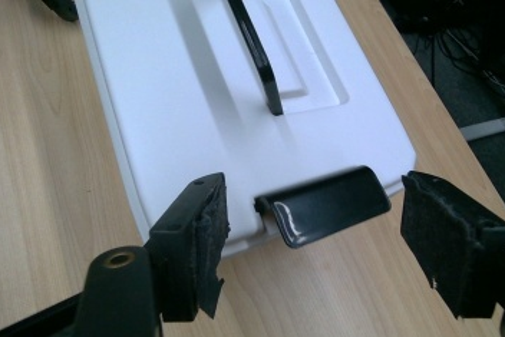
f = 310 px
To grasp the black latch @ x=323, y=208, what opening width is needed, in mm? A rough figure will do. 30
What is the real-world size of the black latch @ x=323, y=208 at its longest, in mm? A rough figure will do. 67
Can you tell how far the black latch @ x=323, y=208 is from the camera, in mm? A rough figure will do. 158
